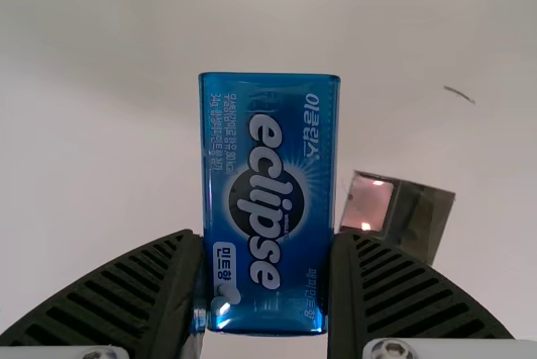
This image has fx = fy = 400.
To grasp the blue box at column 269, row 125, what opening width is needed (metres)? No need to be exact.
roughly 0.04 m
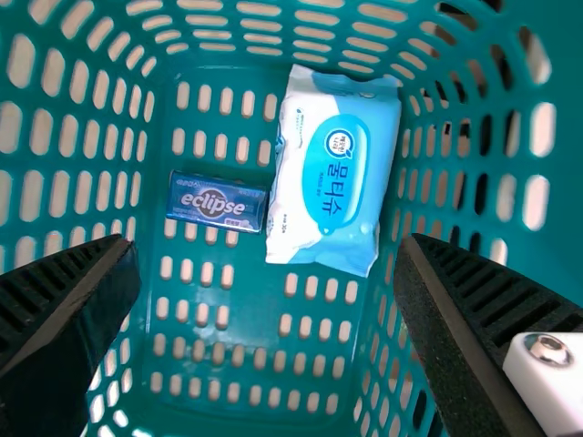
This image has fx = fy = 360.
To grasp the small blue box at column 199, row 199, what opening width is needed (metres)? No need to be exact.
roughly 0.04 m
